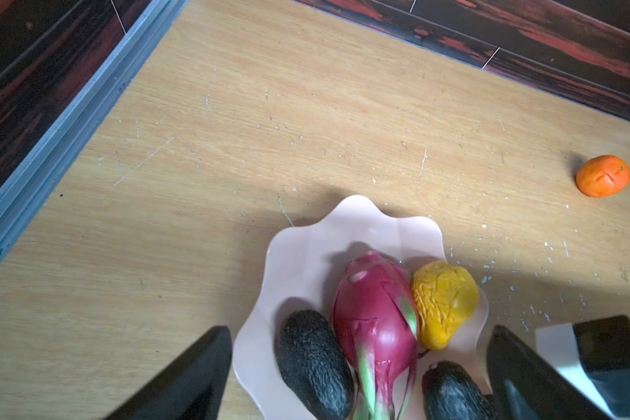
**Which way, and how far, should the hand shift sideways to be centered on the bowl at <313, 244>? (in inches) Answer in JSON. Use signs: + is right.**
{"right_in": -1.5}

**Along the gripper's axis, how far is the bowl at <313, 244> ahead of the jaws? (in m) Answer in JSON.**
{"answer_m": 0.168}

